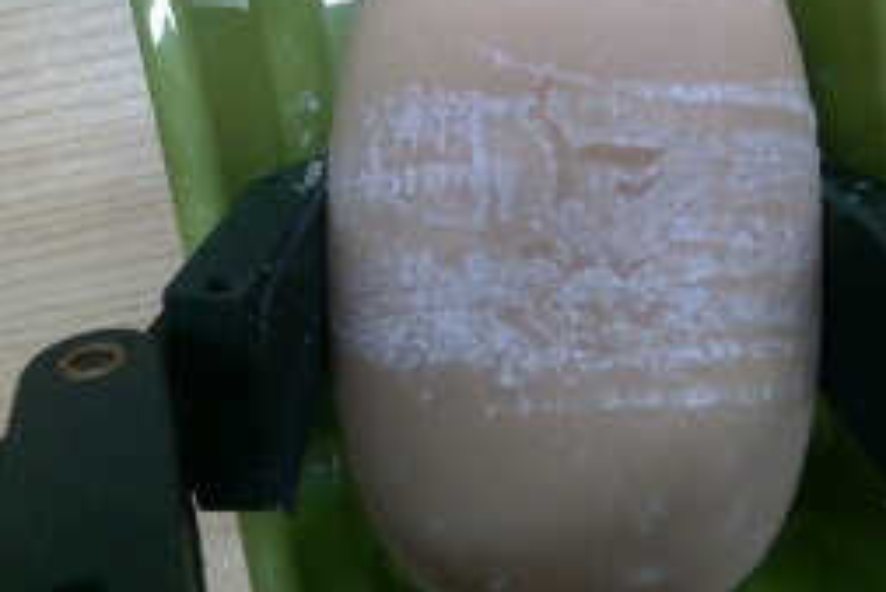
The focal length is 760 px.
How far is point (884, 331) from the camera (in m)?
0.075
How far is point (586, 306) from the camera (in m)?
0.073
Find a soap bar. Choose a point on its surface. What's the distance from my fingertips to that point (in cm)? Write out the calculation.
Where the fingertips would meet: at (555, 217), depth: about 11.2 cm
Soap bar: at (576, 204), depth: about 7.2 cm
Ahead = object depth - fingertip depth = 7.2 - 11.2 = -4.0 cm
Right of the fingertips: about -0.1 cm
Down from the fingertips: about -0.2 cm
Total distance = sqrt(ahead^2 + right^2 + down^2) = sqrt((-4.0)^2 + (-0.1)^2 + (-0.2)^2) = 4.0 cm
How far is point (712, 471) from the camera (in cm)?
7.5
